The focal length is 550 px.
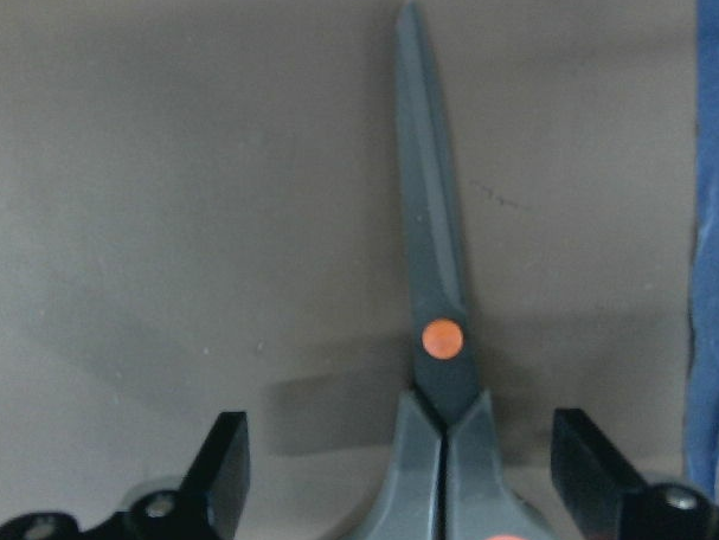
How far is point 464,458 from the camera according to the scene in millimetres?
141

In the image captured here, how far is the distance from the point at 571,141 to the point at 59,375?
148 millimetres

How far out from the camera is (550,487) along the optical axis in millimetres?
148

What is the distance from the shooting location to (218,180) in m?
0.140

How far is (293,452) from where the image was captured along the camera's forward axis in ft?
0.491

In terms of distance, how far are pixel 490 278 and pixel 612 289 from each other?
1.21 inches

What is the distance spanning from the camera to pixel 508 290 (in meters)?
0.140

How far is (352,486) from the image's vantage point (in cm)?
15.0

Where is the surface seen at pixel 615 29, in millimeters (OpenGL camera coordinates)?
(61, 57, -130)

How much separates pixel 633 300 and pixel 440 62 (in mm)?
77

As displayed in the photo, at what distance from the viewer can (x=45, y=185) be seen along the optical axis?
142 mm

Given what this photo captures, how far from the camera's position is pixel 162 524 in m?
0.099

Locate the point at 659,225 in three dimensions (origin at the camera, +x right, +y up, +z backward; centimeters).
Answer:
(7.4, 1.1, -13.6)

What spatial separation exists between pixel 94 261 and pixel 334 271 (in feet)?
0.210

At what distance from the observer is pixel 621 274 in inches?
5.44

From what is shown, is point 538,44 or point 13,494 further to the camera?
point 13,494

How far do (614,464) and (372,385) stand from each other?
60 mm

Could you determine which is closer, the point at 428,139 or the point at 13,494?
the point at 428,139

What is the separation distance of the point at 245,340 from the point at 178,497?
47 mm

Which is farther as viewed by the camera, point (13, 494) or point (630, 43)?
point (13, 494)

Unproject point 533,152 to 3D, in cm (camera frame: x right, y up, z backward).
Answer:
(4.3, 2.9, -13.5)
